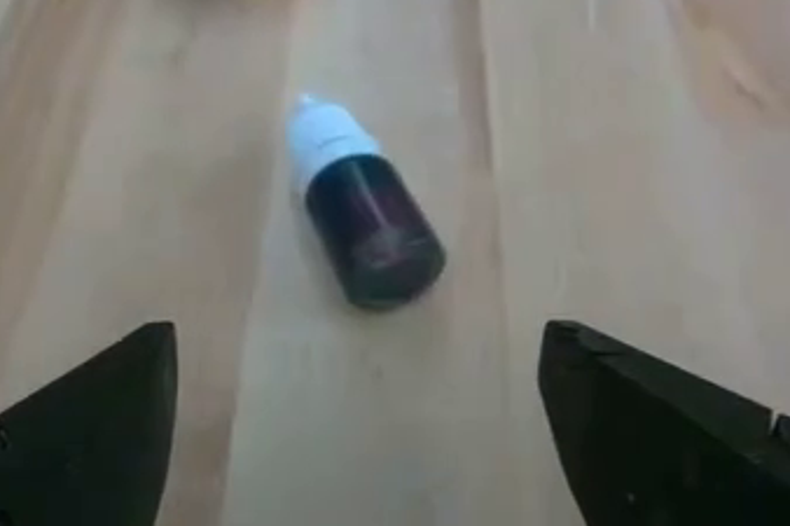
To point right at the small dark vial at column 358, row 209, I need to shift 0.1 centimetres to the left and 1.3 centimetres up.
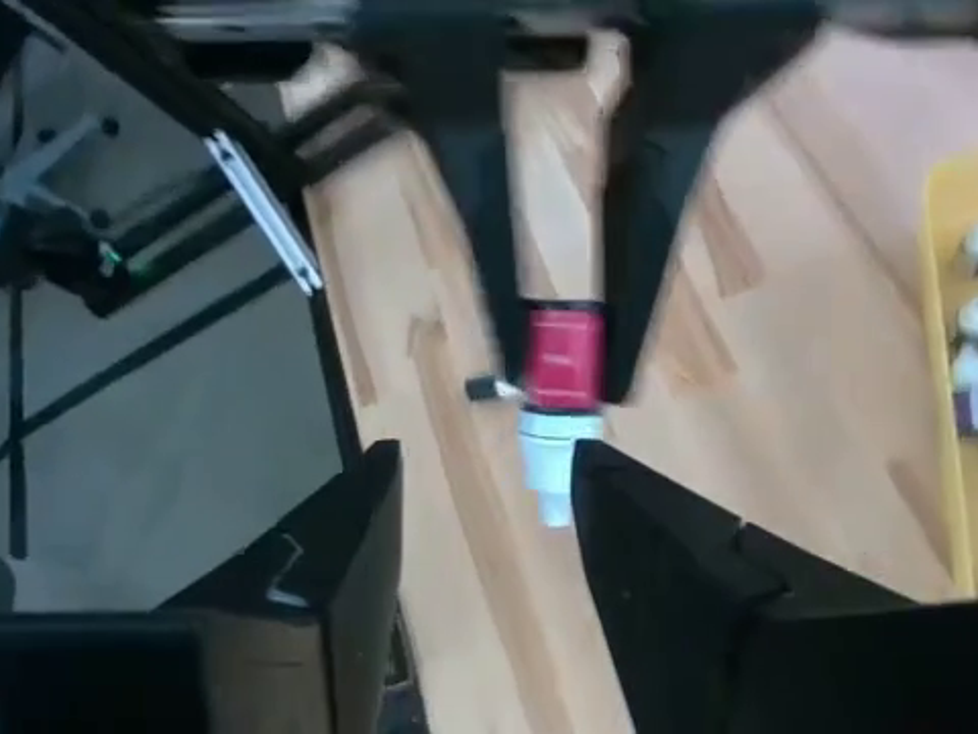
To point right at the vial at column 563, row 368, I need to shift 1.4 centimetres to the right and 0.9 centimetres up.
